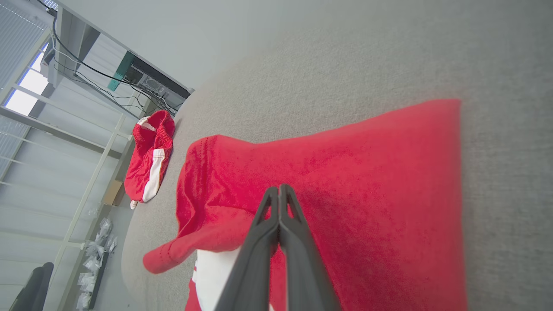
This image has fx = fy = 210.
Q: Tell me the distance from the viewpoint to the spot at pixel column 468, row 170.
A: about 0.104 meters
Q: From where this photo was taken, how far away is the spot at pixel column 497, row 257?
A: about 0.086 meters
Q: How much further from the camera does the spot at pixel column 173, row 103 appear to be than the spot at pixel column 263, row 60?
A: about 0.996 meters
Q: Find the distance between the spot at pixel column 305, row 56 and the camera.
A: about 0.251 meters
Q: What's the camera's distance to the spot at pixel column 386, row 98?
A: about 0.150 meters
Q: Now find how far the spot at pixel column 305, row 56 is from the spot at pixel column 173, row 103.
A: about 1.282 meters
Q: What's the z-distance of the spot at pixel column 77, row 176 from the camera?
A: about 1.626 meters
